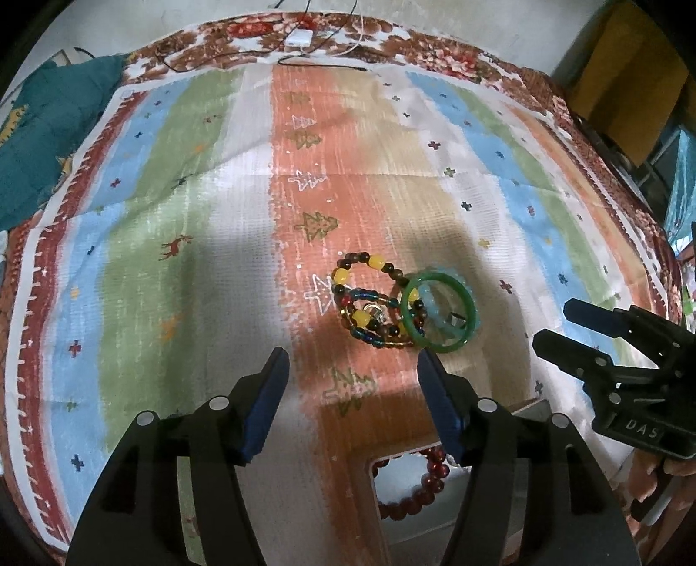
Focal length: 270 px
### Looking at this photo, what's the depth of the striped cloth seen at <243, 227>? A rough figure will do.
I'd say 9 in.

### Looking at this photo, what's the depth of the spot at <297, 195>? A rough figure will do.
I'd say 10 in.

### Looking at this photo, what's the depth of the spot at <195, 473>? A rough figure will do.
I'd say 2 in.

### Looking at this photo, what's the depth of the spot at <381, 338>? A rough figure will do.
I'd say 8 in.

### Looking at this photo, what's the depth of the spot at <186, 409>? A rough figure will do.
I'd say 6 in.

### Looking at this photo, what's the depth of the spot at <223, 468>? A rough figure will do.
I'd say 2 in.

